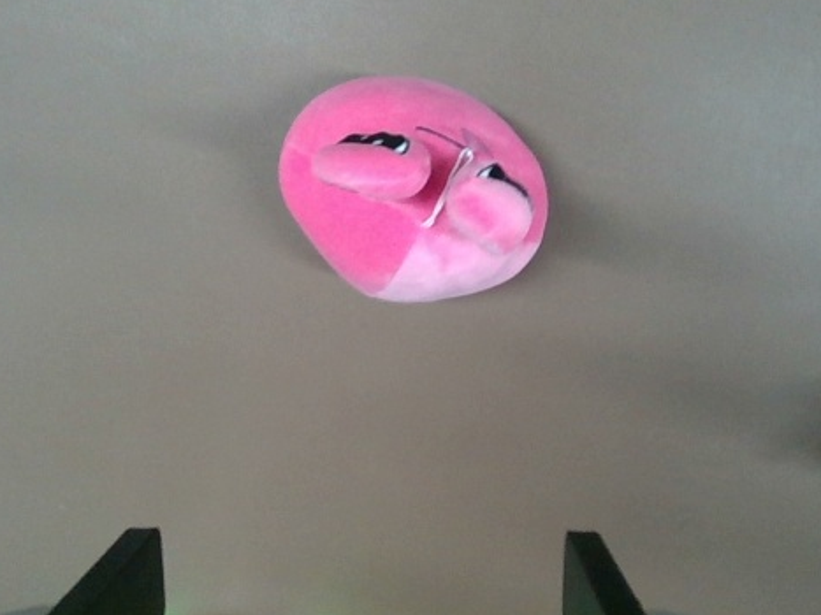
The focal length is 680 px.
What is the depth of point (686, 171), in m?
0.520
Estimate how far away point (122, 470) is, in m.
0.638
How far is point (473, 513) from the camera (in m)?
0.619
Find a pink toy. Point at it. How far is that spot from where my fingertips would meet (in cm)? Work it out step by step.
Where the fingertips would meet: at (365, 574), depth ≈ 16.4 cm
Pink toy: at (415, 190), depth ≈ 36.7 cm
Forward = object depth − fingertip depth = 36.7 − 16.4 = 20.3 cm
Right of the fingertips ≈ 1.5 cm
Down from the fingertips ≈ -13.0 cm
Straight-line distance = √(forward² + right² + down²) = √(20.3² + 1.5² + (-13.0)²) = 24.2 cm
